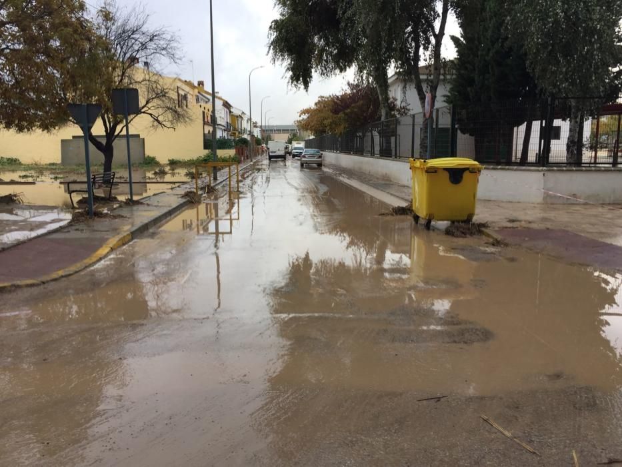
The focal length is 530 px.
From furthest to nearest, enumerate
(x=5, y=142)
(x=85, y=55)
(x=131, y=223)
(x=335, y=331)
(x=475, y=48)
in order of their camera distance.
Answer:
1. (x=5, y=142)
2. (x=475, y=48)
3. (x=85, y=55)
4. (x=131, y=223)
5. (x=335, y=331)

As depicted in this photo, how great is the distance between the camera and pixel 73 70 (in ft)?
43.1

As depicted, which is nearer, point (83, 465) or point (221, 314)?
point (83, 465)

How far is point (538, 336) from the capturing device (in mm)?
4984

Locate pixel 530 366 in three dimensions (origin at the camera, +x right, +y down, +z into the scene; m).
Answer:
(1.78, 1.08, 4.31)

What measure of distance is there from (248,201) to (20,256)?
904cm

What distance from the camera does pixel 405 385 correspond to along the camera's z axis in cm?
398

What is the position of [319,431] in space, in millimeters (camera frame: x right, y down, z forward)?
(55, 1252, 3344)

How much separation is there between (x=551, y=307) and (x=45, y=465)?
5100 mm

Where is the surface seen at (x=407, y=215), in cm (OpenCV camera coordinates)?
(241, -44, 1327)

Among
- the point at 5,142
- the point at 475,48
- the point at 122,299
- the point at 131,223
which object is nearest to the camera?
the point at 122,299

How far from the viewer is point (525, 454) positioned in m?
3.10

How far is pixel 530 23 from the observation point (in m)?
15.5

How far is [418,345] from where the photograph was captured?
475cm

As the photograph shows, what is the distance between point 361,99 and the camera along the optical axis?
40438 millimetres

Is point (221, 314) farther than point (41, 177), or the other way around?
point (41, 177)

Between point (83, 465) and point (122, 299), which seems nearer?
point (83, 465)

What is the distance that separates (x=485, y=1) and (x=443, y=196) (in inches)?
506

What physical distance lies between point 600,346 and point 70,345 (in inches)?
188

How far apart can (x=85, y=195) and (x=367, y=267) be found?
1325 centimetres

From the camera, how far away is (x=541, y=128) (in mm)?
14961

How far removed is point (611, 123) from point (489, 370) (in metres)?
13.5

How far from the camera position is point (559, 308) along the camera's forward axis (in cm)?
584
